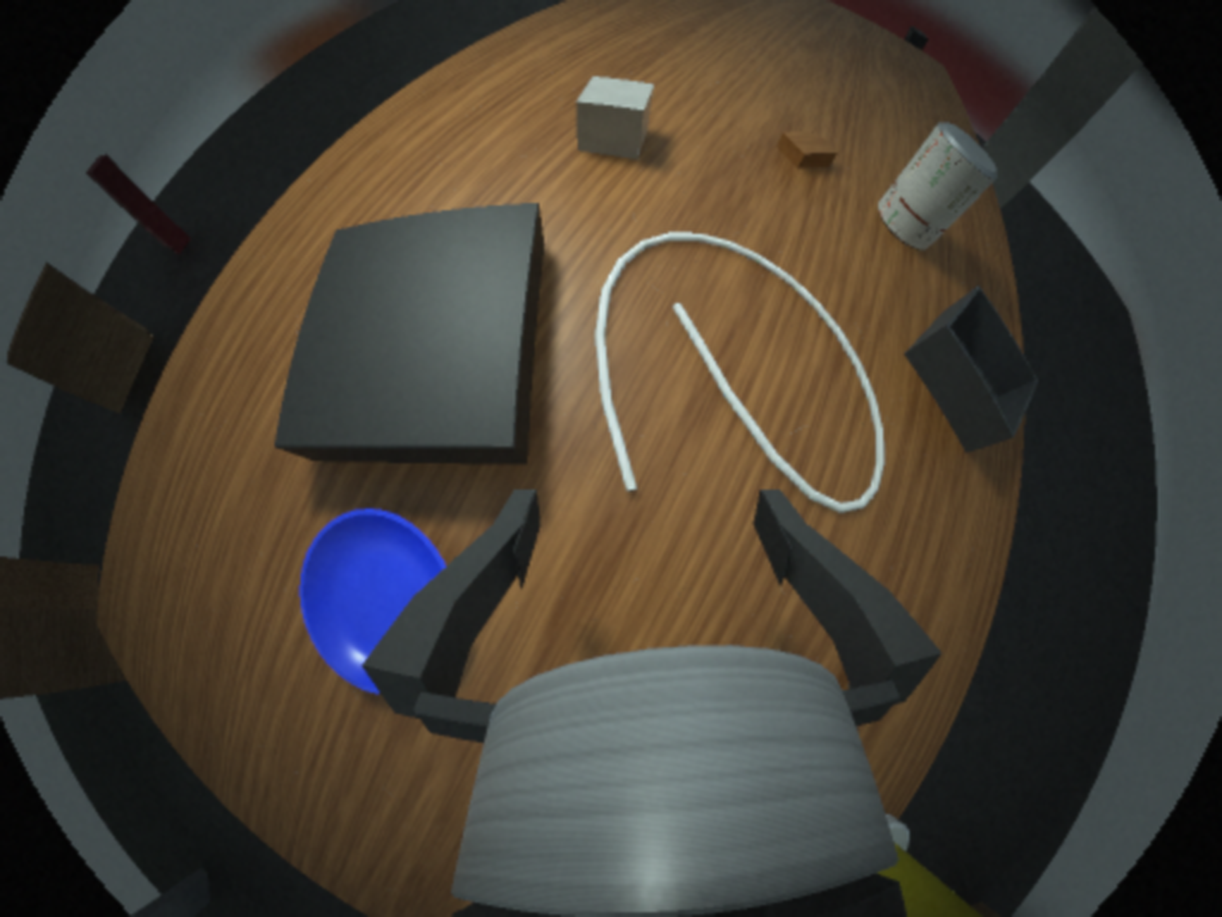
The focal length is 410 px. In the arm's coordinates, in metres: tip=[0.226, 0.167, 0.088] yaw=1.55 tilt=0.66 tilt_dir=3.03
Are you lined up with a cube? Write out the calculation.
Cube: at (614, 115)
Spot straight below the gripper: (631, 519)
Error right in the image ≈ -0.014 m
Error up in the image ≈ 0.295 m
Image right, in the arm's axes = (cos(yaw), sin(yaw)) = (cos(1.55), sin(1.55)) = (0.021, 1.000)
Image up, in the arm's axes = (-sin(yaw), cos(yaw)) = (-1.000, 0.021)
Move = error right * image right + error up * image up = -0.014 * (0.021, 1.000) + 0.295 * (-1.000, 0.021) = (-0.295, -0.008) m
New position = tip + move = (0.226, 0.167) + (-0.295, -0.008) = (-0.069, 0.159) m
Distance to move = sqrt((-0.295)^2 + (-0.008)^2) = 0.295 m
Lined up (within 0.02 m)? 0.295 >= 0.02, so no
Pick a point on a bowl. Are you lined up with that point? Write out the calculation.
Bowl: at (361, 586)
Spot straight below the gripper: (631, 519)
Error right in the image ≈ -0.157 m
Error up in the image ≈ -0.047 m
Image right, in the arm's axes = (cos(yaw), sin(yaw)) = (cos(1.55), sin(1.55)) = (0.021, 1.000)
Image up, in the arm's axes = (-sin(yaw), cos(yaw)) = (-1.000, 0.021)
Move = error right * image right + error up * image up = -0.157 * (0.021, 1.000) + (-0.047) * (-1.000, 0.021) = (0.044, -0.158) m
New position = tip + move = (0.226, 0.167) + (0.044, -0.158) = (0.270, 0.009) m
Distance to move = sqrt(0.044^2 + (-0.158)^2) = 0.164 m
Lined up (within 0.02 m)? 0.164 >= 0.02, so no
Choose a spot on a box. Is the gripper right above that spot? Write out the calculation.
Box: at (421, 342)
Spot straight below the gripper: (631, 519)
Error right in the image ≈ -0.114 m
Error up in the image ≈ 0.085 m
Image right, in the arm's axes = (cos(yaw), sin(yaw)) = (cos(1.55), sin(1.55)) = (0.021, 1.000)
Image up, in the arm's axes = (-sin(yaw), cos(yaw)) = (-1.000, 0.021)
Move = error right * image right + error up * image up = -0.114 * (0.021, 1.000) + 0.085 * (-1.000, 0.021) = (-0.087, -0.112) m
New position = tip + move = (0.226, 0.167) + (-0.087, -0.112) = (0.139, 0.055) m
Distance to move = sqrt((-0.087)^2 + (-0.112)^2) = 0.142 m
Lined up (within 0.02 m)? 0.142 >= 0.02, so no
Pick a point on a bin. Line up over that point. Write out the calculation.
Bin: at (963, 378)
Spot straight below the gripper: (631, 519)
Error right in the image ≈ 0.239 m
Error up in the image ≈ 0.091 m
Image right, in the arm's axes = (cos(yaw), sin(yaw)) = (cos(1.55), sin(1.55)) = (0.021, 1.000)
Image up, in the arm's axes = (-sin(yaw), cos(yaw)) = (-1.000, 0.021)
Move = error right * image right + error up * image up = 0.239 * (0.021, 1.000) + 0.091 * (-1.000, 0.021) = (-0.086, 0.241) m
New position = tip + move = (0.226, 0.167) + (-0.086, 0.241) = (0.140, 0.408) m
Distance to move = sqrt((-0.086)^2 + 0.241^2) = 0.256 m
Lined up to begin with (within 0.02 m)? 0.256 >= 0.02, so no
